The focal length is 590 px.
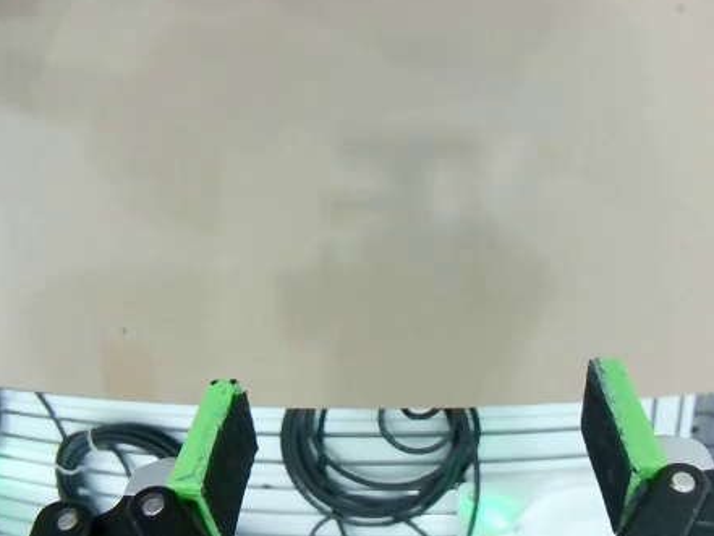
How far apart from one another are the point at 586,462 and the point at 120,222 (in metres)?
0.465

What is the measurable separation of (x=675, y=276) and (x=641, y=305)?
0.031 metres

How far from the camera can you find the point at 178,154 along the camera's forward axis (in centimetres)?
36.0

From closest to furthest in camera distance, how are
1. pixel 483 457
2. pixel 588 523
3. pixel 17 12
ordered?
pixel 17 12
pixel 588 523
pixel 483 457

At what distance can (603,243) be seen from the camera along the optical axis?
1.141 feet

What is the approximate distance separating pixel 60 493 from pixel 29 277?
303mm

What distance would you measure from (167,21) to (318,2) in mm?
99

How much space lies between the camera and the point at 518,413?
515 millimetres

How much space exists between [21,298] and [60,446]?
0.243m

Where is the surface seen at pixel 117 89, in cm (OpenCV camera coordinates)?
(-16.0, -11.6, 35.5)

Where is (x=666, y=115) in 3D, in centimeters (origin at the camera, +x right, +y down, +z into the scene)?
(19.5, -9.7, 32.9)

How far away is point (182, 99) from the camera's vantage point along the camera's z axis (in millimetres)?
354

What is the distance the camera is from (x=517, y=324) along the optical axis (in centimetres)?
36.2

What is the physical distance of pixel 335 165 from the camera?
353mm

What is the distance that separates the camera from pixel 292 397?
383 millimetres

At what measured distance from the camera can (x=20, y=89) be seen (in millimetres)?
361

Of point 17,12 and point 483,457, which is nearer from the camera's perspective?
point 17,12

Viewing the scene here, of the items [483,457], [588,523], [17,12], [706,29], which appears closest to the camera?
[706,29]

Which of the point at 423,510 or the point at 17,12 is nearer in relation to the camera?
the point at 17,12

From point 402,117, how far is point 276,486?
390 mm

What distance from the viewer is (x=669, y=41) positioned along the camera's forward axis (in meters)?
0.320

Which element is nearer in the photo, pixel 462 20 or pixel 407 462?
pixel 462 20

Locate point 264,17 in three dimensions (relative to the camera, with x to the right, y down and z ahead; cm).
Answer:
(-6.0, -15.5, 34.0)
